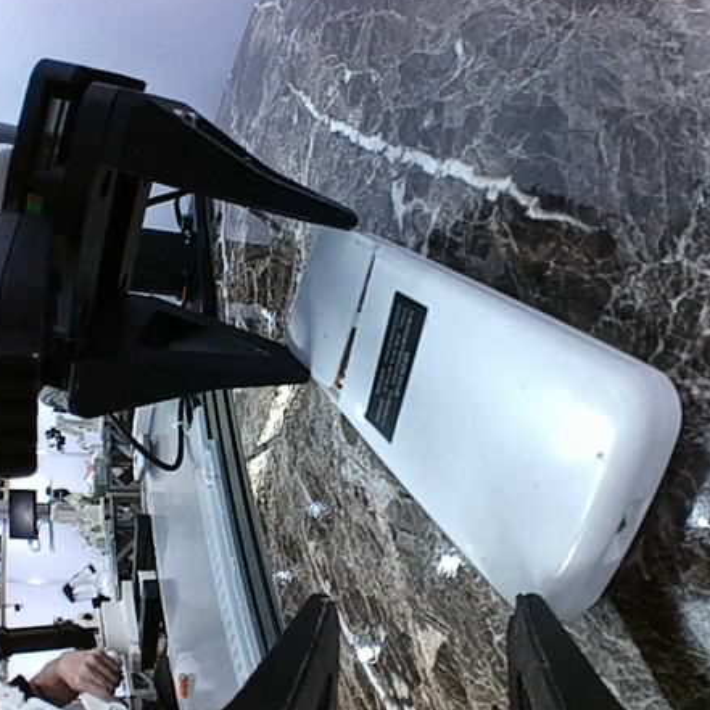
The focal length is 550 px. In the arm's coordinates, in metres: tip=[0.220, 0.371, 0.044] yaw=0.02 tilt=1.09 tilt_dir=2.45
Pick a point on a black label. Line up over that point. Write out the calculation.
Black label: pixel (404, 326)
Where the gripper would land: (490, 603)
Error right in the image: about -0.034 m
Error up in the image: about 0.063 m
Image right, in the arm's axes = (cos(yaw), sin(yaw)) = (cos(0.02), sin(0.02)) = (1.000, 0.020)
Image up, in the arm's axes = (-sin(yaw), cos(yaw)) = (-0.020, 1.000)
Move = error right * image right + error up * image up = -0.034 * (1.000, 0.020) + 0.063 * (-0.020, 1.000) = (-0.035, 0.062) m
Target = tip + move = (0.220, 0.371) + (-0.035, 0.062) = (0.185, 0.433) m
Length of the move = sqrt((-0.035)^2 + 0.062^2) = 0.071 m
Lined up before the move (within 0.02 m)? 0.071 >= 0.02, so no
